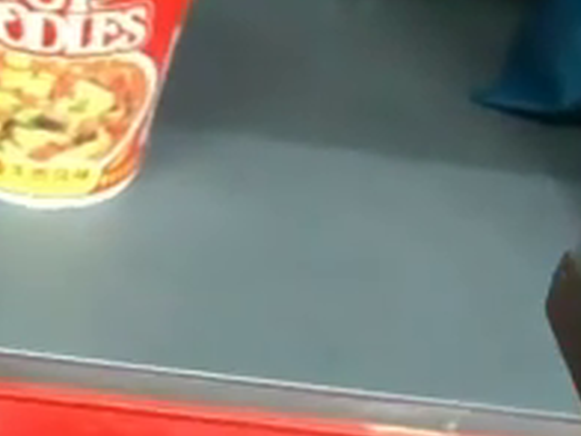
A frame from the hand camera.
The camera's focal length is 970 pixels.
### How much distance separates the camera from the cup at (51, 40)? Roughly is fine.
approx. 10 inches

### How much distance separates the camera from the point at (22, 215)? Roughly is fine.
approx. 11 inches

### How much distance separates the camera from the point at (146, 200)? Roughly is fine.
approx. 12 inches

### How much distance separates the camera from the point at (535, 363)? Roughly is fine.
approx. 11 inches

